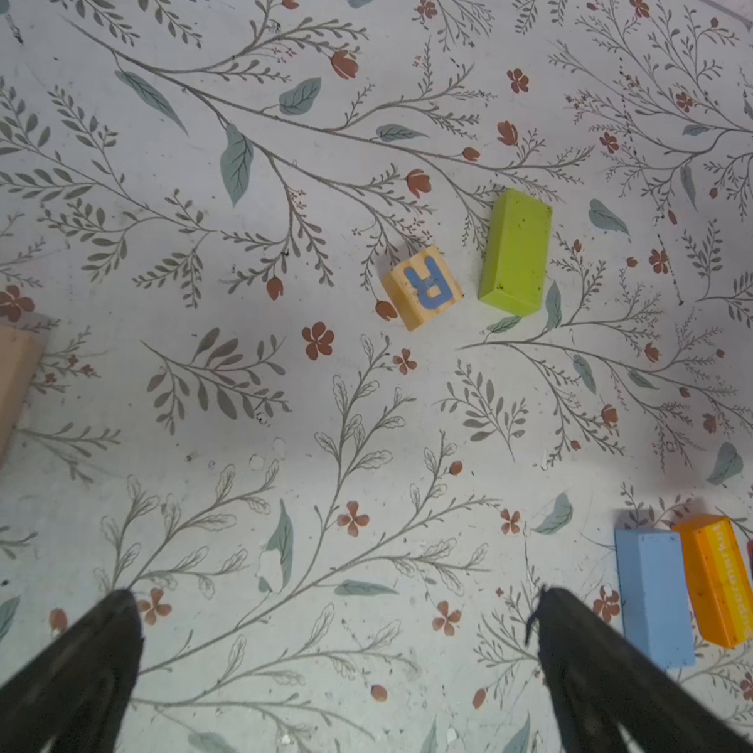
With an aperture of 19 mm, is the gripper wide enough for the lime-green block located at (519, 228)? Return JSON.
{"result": false}
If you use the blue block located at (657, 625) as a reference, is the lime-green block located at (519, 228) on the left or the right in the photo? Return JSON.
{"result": "left"}
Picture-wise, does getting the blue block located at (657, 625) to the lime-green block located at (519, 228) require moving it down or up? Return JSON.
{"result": "up"}
